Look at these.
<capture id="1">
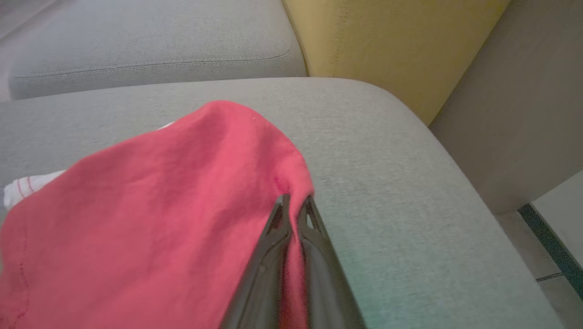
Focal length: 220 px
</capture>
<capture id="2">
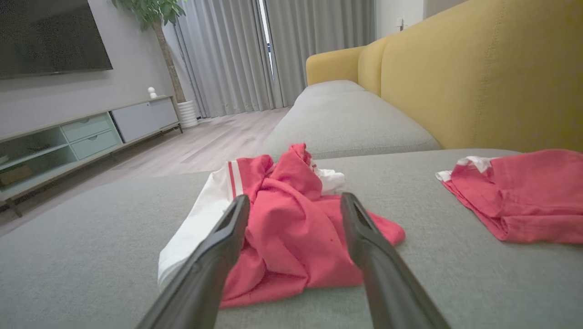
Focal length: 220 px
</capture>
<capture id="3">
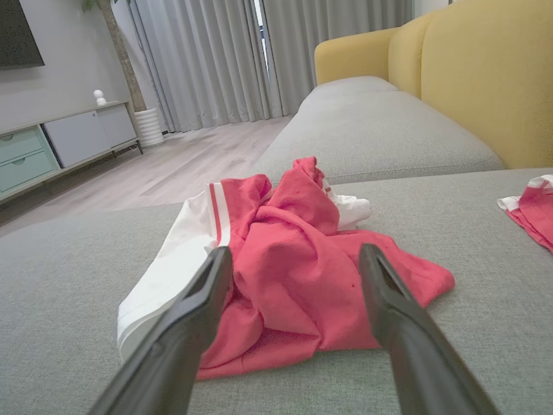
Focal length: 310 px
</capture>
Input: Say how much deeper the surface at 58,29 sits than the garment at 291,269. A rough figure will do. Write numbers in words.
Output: Ninety-nine inches.
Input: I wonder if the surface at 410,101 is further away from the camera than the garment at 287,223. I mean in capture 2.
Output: Yes.
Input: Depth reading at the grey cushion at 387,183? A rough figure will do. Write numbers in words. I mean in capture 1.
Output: Eight inches.
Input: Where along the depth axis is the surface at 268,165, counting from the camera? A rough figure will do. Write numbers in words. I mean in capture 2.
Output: Eleven inches.
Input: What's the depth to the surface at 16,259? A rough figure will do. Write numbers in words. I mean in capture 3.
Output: Seventeen inches.
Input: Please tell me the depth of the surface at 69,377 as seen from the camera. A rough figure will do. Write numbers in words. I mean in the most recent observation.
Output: Nine inches.
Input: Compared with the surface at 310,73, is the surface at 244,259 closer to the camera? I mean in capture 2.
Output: Yes.
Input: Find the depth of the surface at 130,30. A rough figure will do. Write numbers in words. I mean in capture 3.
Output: One hundred forty-three inches.
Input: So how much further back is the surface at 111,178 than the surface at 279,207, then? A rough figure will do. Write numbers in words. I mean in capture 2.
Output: Sixty-two inches.
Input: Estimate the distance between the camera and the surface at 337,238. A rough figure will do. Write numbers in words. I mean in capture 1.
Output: Seven inches.
